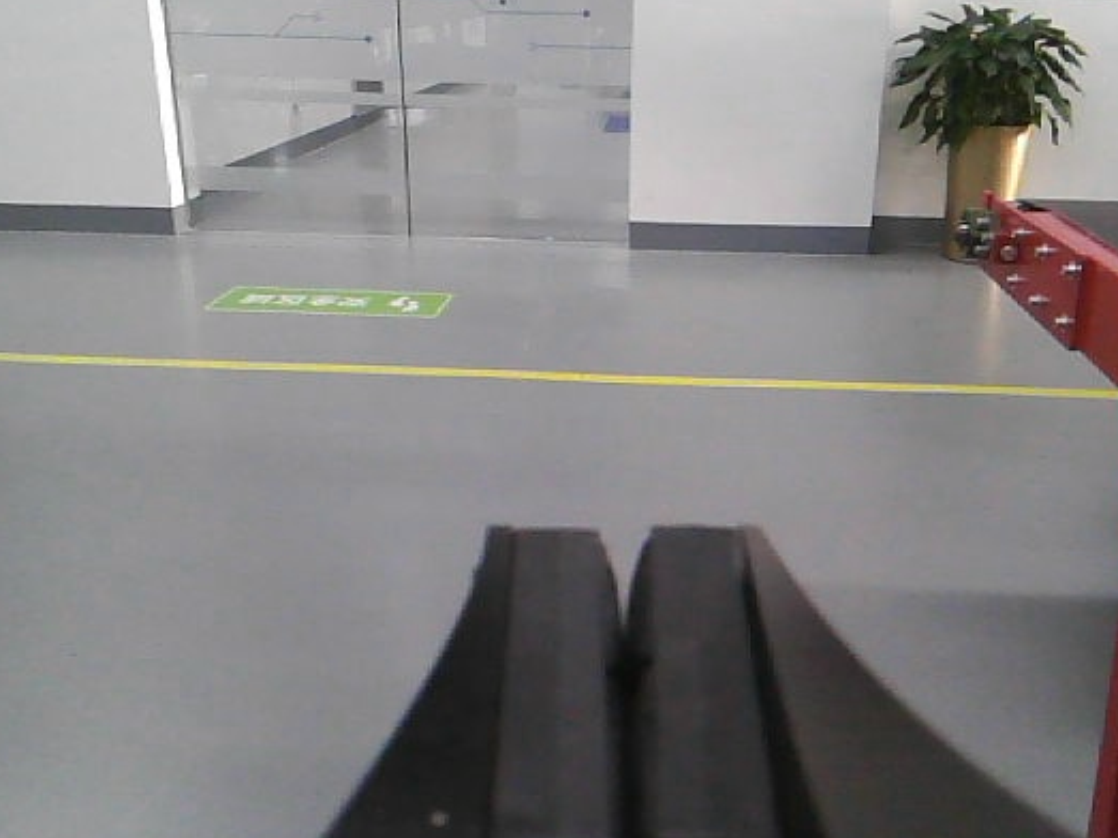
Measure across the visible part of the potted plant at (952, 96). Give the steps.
Actual size ≈ 56.9 cm
Edges: (907, 55), (1023, 159)
Size in the image = √((1023 - 907)² + (159 - 55)²) = 156 px
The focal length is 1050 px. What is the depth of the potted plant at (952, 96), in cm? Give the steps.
Distance = focal length · actual size / size in the image = 1050 · 56.9 / 156 = 383.0 cm
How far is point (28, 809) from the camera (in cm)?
130.1
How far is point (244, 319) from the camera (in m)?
3.173
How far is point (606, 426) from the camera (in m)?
2.441
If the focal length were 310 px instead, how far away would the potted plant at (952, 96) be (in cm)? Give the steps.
Distance = focal length · actual size / size in the image = 310 · 56.9 / 156 = 113.1 cm
